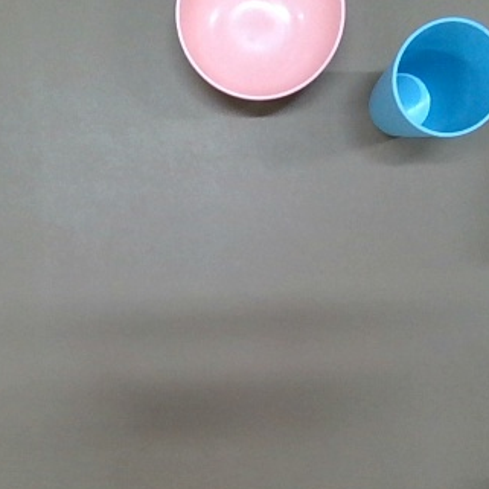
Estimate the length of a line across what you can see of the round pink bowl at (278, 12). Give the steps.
Actual size: about 13.4 cm
Opposite edges: (177, 12), (345, 12)
Apparent size = 345 - 177 = 168 px
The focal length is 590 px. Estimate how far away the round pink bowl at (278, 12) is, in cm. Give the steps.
Depth = focal length * actual size / apparent size = 590 * 13.4 / 168 = 47.1 cm
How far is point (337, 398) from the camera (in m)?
0.56
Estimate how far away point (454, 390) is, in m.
0.56
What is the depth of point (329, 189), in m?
0.54
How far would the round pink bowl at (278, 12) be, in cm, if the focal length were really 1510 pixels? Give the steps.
Depth = focal length * actual size / apparent size = 1510 * 13.4 / 168 = 120.4 cm
